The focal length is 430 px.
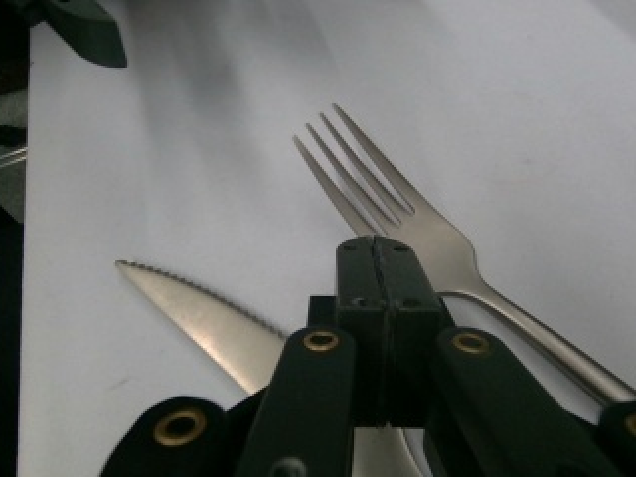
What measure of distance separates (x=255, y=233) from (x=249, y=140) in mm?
41

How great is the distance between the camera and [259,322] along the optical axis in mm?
127

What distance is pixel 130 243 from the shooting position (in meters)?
0.151

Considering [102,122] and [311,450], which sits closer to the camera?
[311,450]

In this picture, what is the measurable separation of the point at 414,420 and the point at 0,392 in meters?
0.214

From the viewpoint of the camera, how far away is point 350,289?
0.264 ft

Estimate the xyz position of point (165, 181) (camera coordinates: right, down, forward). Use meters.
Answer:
(-0.056, -0.021, 0.161)

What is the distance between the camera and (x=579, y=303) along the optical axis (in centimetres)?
11.4

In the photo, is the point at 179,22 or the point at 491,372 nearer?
the point at 491,372

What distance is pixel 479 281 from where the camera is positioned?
0.119 m

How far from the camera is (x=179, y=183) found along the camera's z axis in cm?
16.0

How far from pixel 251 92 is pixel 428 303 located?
0.131 meters

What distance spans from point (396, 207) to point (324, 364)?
8.3 cm

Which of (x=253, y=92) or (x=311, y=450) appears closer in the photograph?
(x=311, y=450)

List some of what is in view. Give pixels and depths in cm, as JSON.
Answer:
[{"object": "knife blade", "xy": [193, 307], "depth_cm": 13.4}]

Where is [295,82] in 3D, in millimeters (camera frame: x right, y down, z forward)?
(-9, -63, 173)

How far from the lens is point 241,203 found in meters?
0.150

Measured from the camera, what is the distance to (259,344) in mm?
125
